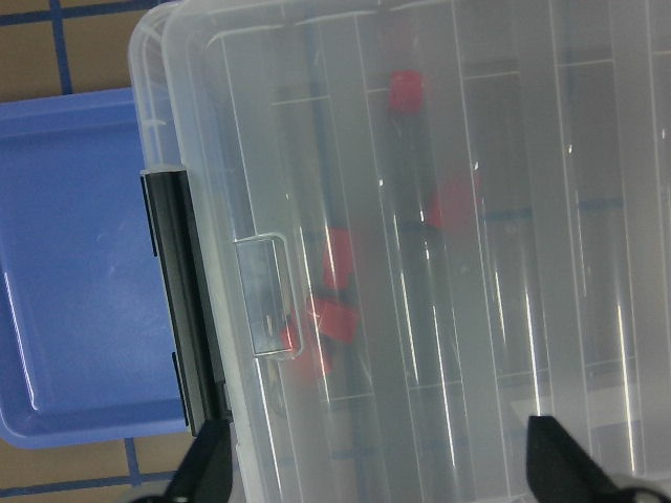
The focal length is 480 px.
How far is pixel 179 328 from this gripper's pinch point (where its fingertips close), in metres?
0.17

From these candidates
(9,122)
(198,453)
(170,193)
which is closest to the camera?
(198,453)

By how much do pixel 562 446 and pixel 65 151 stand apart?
49.4cm

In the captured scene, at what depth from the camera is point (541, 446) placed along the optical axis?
5.30 inches

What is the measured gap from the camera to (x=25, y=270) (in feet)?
1.58

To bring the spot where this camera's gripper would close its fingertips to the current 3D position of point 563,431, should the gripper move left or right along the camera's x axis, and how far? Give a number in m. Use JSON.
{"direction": "right", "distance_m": 0.049}

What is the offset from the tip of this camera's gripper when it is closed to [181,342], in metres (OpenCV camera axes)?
(-0.109, -0.003, 0.136)

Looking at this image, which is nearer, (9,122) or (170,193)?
(170,193)

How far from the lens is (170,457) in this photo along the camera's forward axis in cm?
51.3

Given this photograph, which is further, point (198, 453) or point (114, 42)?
point (114, 42)

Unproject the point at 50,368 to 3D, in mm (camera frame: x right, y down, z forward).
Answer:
(-297, 121, 497)

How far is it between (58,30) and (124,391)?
1.181ft

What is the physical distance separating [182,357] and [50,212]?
0.28m

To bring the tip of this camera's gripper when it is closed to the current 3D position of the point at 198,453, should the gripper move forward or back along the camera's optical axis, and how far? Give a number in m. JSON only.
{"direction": "back", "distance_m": 0.036}

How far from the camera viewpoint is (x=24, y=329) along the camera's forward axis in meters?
0.49

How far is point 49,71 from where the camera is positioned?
1.509 feet

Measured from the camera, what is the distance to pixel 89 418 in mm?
498

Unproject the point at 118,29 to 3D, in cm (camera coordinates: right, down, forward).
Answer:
(-21.0, -21.0, 45.8)

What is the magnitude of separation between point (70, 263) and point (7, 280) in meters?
0.07

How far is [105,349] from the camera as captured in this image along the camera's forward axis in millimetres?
496

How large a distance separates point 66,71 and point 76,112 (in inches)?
1.72

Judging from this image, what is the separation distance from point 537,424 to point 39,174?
0.50 meters

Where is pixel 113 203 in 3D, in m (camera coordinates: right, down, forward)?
(-0.222, -0.046, 0.476)

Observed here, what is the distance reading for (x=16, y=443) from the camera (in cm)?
48.6

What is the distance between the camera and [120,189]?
1.557 feet

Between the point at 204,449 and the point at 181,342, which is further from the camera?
the point at 181,342

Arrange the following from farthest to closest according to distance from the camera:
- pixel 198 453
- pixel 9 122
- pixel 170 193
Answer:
pixel 9 122 > pixel 170 193 > pixel 198 453
